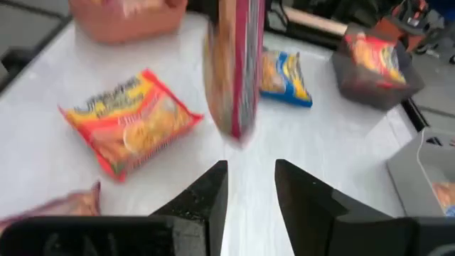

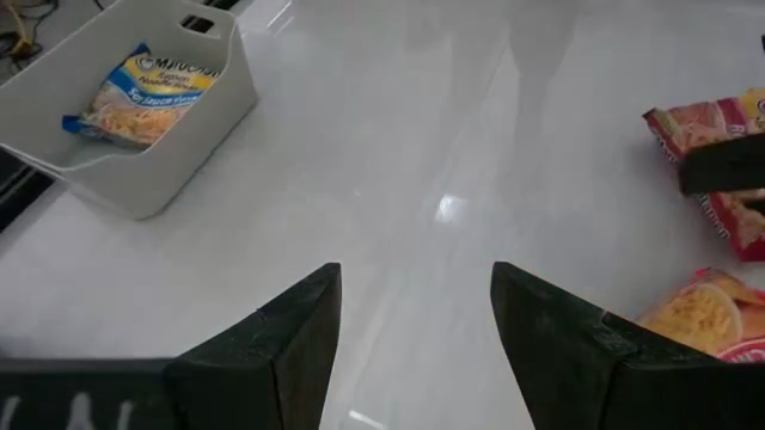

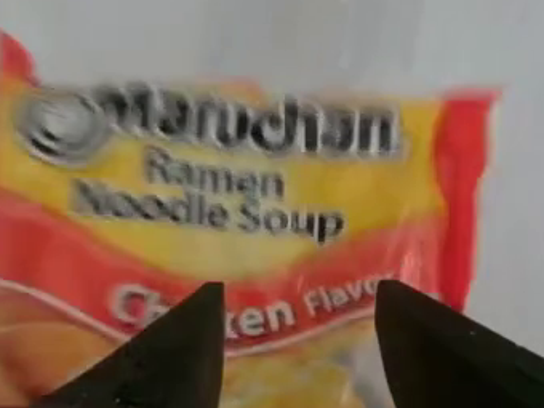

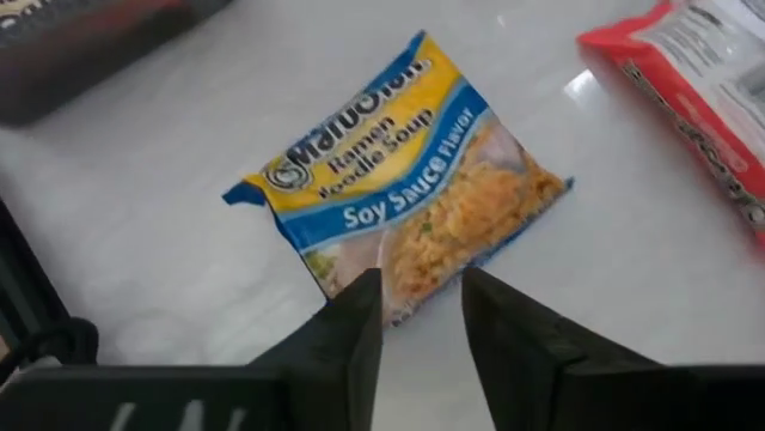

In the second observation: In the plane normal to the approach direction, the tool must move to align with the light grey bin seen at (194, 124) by 0.17 meters to the left and 0.02 meters up.
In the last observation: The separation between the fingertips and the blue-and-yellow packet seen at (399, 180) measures 0.08 meters.
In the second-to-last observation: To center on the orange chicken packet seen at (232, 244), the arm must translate left.
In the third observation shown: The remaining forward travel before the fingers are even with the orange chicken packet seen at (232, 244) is 0.03 meters.
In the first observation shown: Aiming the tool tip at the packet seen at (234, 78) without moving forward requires 0.01 meters to the left and 0.03 meters up.
